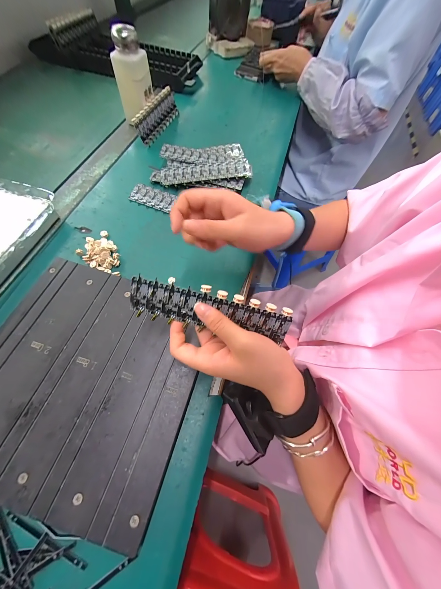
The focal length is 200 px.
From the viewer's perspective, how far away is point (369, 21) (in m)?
0.421

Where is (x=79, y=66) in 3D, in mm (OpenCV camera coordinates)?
(-357, -574, 517)

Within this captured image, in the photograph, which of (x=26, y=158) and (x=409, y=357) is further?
(x=26, y=158)

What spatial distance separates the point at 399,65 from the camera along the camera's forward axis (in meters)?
0.407

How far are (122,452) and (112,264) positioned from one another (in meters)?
0.223

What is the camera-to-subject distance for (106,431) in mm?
198

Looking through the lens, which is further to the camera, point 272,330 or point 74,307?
point 74,307

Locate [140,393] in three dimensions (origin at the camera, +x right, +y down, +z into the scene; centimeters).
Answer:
(-8.4, 10.4, 21.5)

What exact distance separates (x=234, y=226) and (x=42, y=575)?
1.091 feet

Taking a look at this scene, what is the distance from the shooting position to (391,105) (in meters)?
0.457

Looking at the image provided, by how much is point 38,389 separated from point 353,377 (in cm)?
31.3

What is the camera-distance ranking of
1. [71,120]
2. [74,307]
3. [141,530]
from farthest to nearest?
[71,120] → [74,307] → [141,530]

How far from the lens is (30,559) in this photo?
16.8 centimetres

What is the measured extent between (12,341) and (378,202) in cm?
46.6

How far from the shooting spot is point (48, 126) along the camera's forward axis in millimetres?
422

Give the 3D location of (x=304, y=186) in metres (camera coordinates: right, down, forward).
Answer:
(0.277, -0.359, 0.679)

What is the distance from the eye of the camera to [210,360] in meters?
0.187

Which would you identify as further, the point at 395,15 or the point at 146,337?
the point at 395,15

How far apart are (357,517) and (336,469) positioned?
3.5cm

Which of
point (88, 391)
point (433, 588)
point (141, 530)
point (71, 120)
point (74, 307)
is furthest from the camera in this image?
point (71, 120)

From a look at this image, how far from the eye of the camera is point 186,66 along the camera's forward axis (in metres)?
0.507

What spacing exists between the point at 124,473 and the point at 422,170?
42.9cm

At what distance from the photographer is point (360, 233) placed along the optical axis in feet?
0.918
